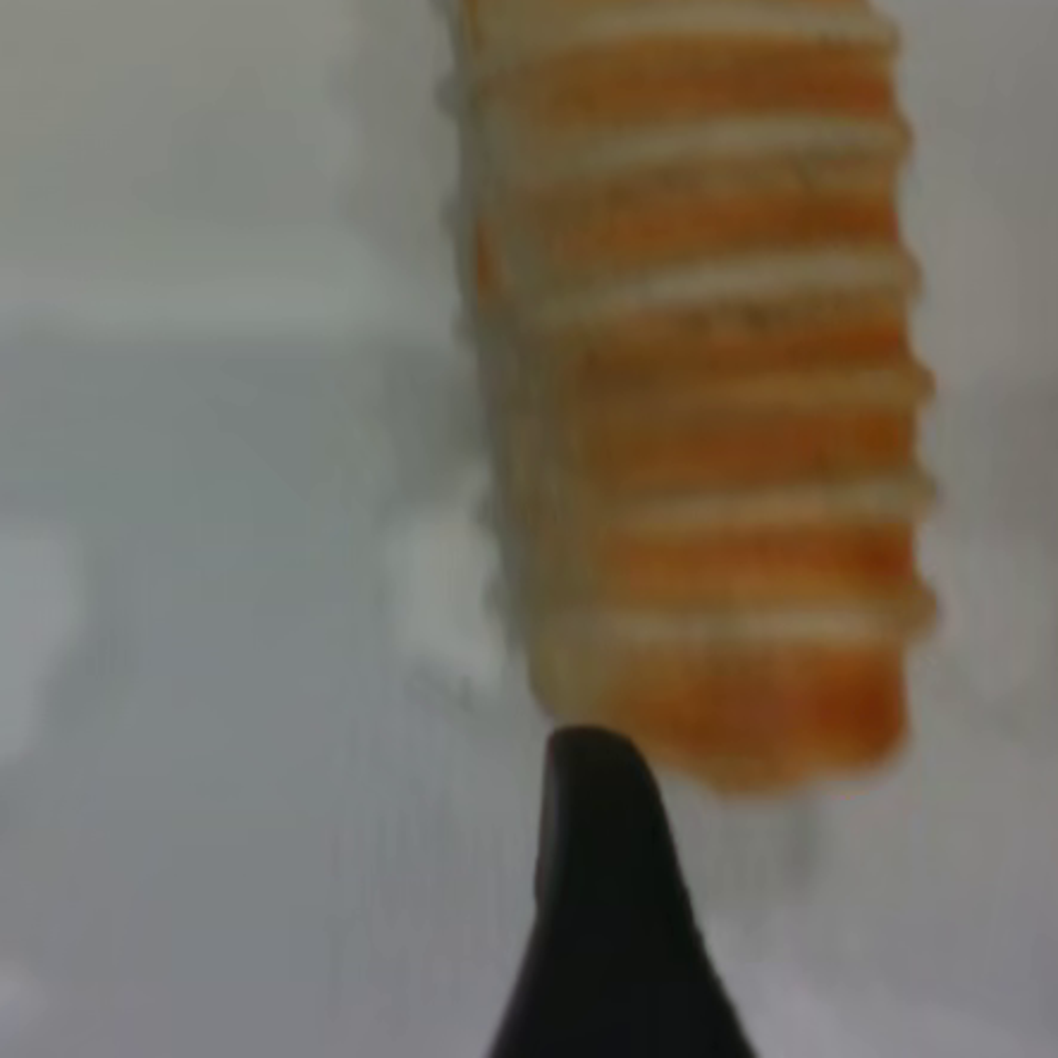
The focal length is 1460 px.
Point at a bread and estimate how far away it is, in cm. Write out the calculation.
Position in the image: (698, 342)
Edge pixels: (478, 365), (911, 329)
Apparent span = √((911 - 478)² + (365 - 329)²) = 434 px
True span ≈ 6.5 cm
Distance from the camera = focal length · true span / apparent span = 1460 · 6.5 / 434 = 21.9 cm
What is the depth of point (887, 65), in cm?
22.3
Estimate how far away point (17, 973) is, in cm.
23.0
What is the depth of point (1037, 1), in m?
0.260
